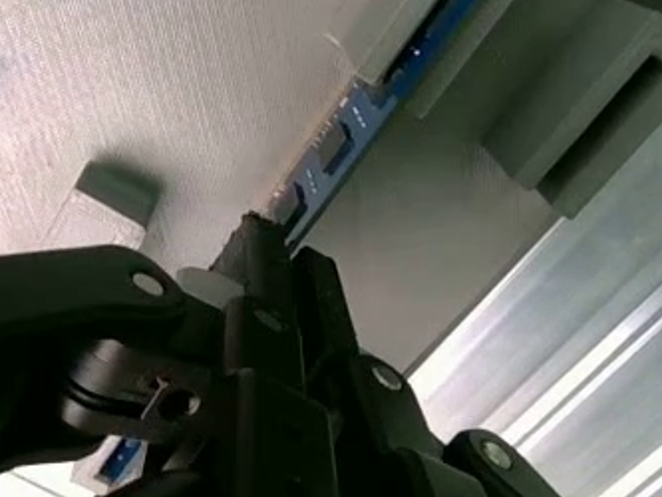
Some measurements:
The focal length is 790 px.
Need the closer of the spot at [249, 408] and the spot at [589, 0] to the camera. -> the spot at [249, 408]
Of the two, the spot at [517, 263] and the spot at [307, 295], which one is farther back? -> the spot at [517, 263]
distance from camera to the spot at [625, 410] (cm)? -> 21.3cm
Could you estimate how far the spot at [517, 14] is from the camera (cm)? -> 16.1cm
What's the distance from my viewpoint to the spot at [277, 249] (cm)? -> 14.7cm
